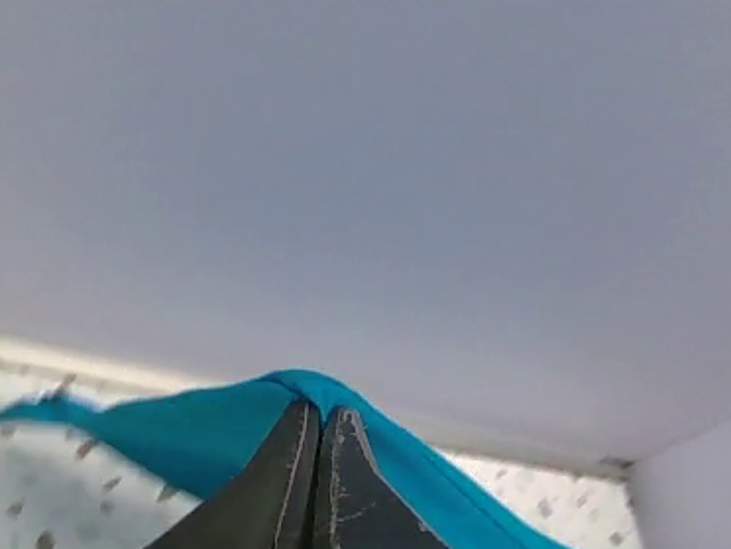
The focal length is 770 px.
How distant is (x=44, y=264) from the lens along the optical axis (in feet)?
1.808

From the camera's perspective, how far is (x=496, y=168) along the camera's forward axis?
0.521 meters

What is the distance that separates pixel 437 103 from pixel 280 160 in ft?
0.347

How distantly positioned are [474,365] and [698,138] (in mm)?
321

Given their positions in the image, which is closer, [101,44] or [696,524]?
[101,44]

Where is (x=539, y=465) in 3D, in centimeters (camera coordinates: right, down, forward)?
(21.1, 23.1, 92.2)

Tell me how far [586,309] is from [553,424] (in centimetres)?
25.7

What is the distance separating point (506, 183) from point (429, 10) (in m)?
0.160

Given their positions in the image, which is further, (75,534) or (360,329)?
(360,329)

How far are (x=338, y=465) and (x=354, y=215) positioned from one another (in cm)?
44.4

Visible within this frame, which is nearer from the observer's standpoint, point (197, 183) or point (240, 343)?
point (197, 183)

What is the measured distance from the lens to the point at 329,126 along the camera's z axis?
474 mm

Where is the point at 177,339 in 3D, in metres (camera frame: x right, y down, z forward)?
(-0.161, 0.056, 0.655)

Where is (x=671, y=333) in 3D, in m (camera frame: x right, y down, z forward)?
(0.301, 0.058, 0.751)

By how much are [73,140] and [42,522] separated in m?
0.281

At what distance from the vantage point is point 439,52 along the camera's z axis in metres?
0.436

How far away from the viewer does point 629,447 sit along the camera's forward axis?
1.001 metres

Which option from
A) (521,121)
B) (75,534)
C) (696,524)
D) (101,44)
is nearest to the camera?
(101,44)

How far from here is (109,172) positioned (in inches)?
19.04

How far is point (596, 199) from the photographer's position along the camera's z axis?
56.3cm

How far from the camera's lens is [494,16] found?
420 mm

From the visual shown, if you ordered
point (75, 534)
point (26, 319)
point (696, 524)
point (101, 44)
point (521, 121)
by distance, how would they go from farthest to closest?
point (696, 524)
point (26, 319)
point (75, 534)
point (521, 121)
point (101, 44)

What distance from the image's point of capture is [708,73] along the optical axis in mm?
473
